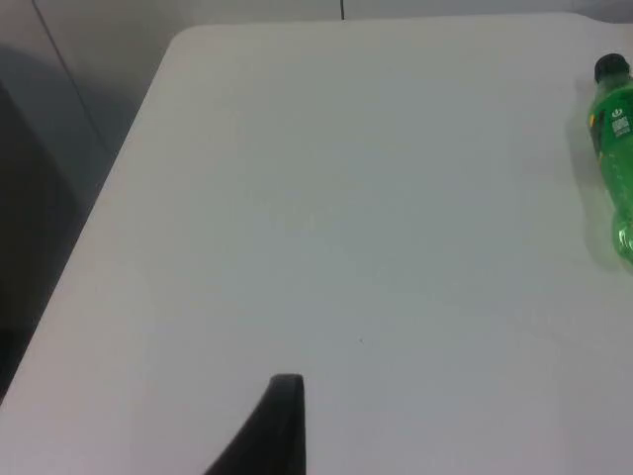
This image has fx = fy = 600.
<question>Please report the distance between the lens and point (26, 356).</question>
<answer>Roughly 46.8 centimeters.</answer>
<question>Which is more close to camera, point (376, 399) or point (90, 315)?</question>
<answer>Point (376, 399), by the look of it.</answer>
<question>What is the Euclidean distance between point (26, 356) and point (90, 315)?</question>
<answer>approx 5.4 centimeters</answer>
<question>Next, the distance between point (443, 145) and point (100, 124).</question>
<answer>Around 57.8 centimeters, point to point.</answer>
<question>What's the depth to point (443, 145)?</question>
<answer>Depth: 58.3 centimeters.</answer>
